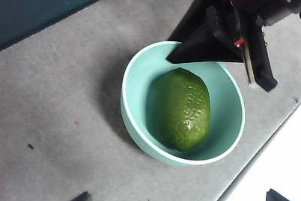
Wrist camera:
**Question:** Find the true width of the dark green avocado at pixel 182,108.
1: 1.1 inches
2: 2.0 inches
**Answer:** 2

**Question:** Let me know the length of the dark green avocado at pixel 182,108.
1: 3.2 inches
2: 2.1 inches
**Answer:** 1

